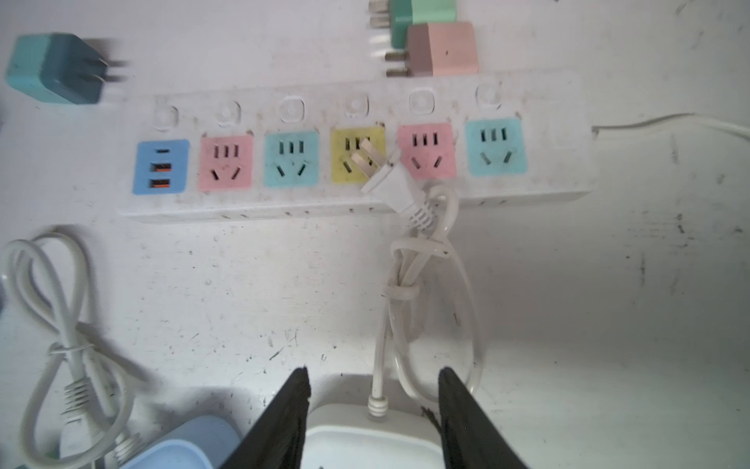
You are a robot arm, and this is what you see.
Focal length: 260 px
(1) In a sideways sweep starting at the far left edge of the camera view, does the gripper line up with the white power strip at (561, 140) after or before its current spot?
Solution: after
(2) Which would survive longer if the image were gradually cropped from the right: the white power strip at (561, 140) or the white socket cube at (365, 441)?
Solution: the white socket cube
